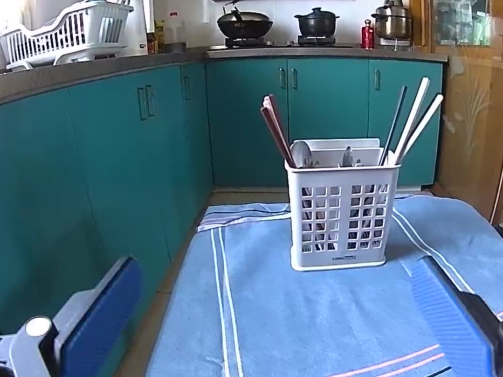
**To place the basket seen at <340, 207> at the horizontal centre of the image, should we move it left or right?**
left

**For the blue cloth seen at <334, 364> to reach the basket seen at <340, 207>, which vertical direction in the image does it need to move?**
up

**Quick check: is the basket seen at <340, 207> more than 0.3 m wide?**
No

